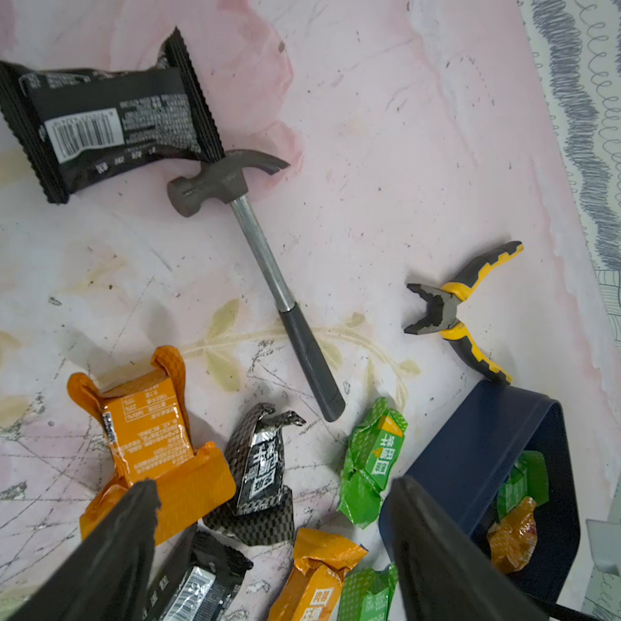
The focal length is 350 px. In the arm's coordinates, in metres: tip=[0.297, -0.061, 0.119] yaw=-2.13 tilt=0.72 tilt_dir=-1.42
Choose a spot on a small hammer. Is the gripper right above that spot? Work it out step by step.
Small hammer: at (268, 268)
Going straight down, the gripper lands at: (176, 412)
Offset right in the image ≈ 0.053 m
Offset up in the image ≈ 0.066 m
Image right, in the arm's axes = (cos(yaw), sin(yaw)) = (cos(-2.13), sin(-2.13)) = (-0.531, -0.848)
Image up, in the arm's axes = (-sin(yaw), cos(yaw)) = (0.848, -0.531)
Move = offset right · image right + offset up · image up = 0.053 · (-0.531, -0.848) + 0.066 · (0.848, -0.531) = (0.028, -0.080) m
New position = tip + move = (0.297, -0.061) + (0.028, -0.080) = (0.325, -0.141) m
Distance to move = √(0.028² + (-0.080)²) = 0.085 m
Lined up (within 0.02 m)? 0.085 ≥ 0.02, so no
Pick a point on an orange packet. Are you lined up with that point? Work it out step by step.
Orange packet: at (155, 434)
Going straight down, the gripper lands at: (176, 412)
Offset right in the image ≈ -0.010 m
Offset up in the image ≈ -0.007 m
Image right, in the arm's axes = (cos(yaw), sin(yaw)) = (cos(-2.13), sin(-2.13)) = (-0.531, -0.848)
Image up, in the arm's axes = (-sin(yaw), cos(yaw)) = (0.848, -0.531)
Move = offset right · image right + offset up · image up = -0.010 · (-0.531, -0.848) + (-0.007) · (0.848, -0.531) = (-0.001, 0.012) m
New position = tip + move = (0.297, -0.061) + (-0.001, 0.012) = (0.296, -0.049) m
Distance to move = √((-0.001)² + 0.012²) = 0.012 m
Lined up (within 0.02 m)? 0.012 < 0.02, so yes
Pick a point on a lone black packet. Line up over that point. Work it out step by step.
Lone black packet: at (107, 123)
Going straight down, the gripper lands at: (176, 412)
Offset right in the image ≈ -0.030 m
Offset up in the image ≈ 0.116 m
Image right, in the arm's axes = (cos(yaw), sin(yaw)) = (cos(-2.13), sin(-2.13)) = (-0.531, -0.848)
Image up, in the arm's axes = (-sin(yaw), cos(yaw)) = (0.848, -0.531)
Move = offset right · image right + offset up · image up = -0.030 · (-0.531, -0.848) + 0.116 · (0.848, -0.531) = (0.114, -0.036) m
New position = tip + move = (0.297, -0.061) + (0.114, -0.036) = (0.411, -0.097) m
Distance to move = √(0.114² + (-0.036)²) = 0.120 m
Already lined up (within 0.02 m)? 0.120 ≥ 0.02, so no
